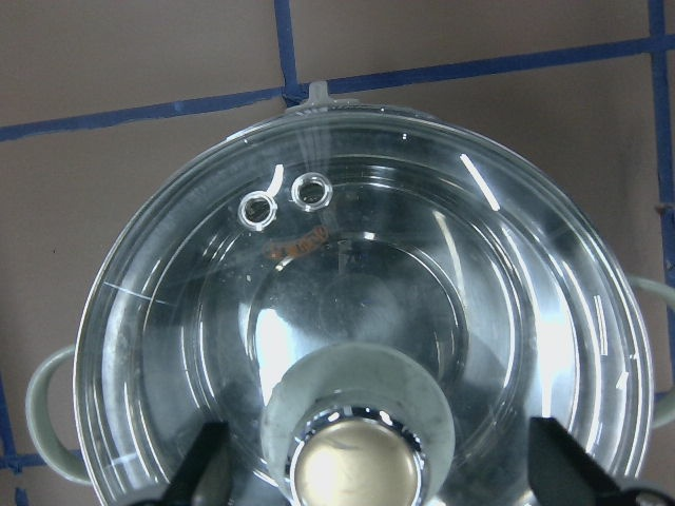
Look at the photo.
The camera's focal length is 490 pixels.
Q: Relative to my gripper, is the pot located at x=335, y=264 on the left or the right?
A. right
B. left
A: B
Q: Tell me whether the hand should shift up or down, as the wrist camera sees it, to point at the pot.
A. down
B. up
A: B
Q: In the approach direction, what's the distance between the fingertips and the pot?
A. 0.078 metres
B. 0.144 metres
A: B
